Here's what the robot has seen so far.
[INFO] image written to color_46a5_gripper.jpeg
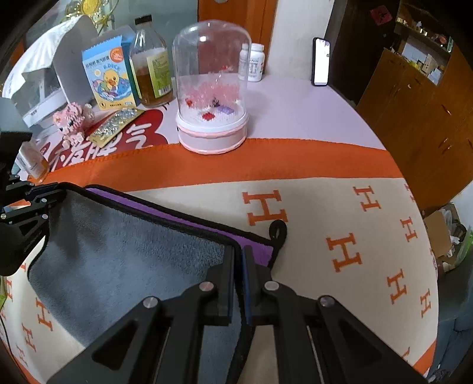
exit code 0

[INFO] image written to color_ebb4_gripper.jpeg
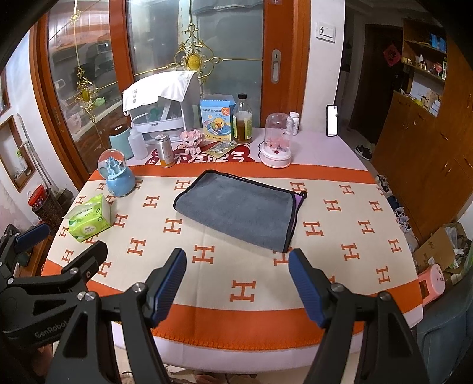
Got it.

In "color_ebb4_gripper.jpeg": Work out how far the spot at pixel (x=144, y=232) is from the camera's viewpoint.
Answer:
0.419 meters
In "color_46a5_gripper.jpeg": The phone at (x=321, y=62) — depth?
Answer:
0.366 meters
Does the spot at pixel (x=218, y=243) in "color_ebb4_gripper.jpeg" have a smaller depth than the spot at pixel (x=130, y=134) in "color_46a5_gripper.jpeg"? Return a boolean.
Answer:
false
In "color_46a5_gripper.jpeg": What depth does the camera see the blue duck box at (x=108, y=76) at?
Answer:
0.231 meters
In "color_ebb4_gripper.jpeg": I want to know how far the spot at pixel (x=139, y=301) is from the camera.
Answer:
0.074 meters
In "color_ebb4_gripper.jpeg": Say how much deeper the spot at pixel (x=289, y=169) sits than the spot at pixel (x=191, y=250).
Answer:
0.192 meters
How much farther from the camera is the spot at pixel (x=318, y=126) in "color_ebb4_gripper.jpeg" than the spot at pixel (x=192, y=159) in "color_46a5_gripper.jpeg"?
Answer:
0.553 meters
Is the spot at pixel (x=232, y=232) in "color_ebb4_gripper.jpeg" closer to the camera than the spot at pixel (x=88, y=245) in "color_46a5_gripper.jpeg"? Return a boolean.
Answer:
false
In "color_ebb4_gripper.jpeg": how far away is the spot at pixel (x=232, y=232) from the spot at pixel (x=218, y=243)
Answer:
0.041 meters
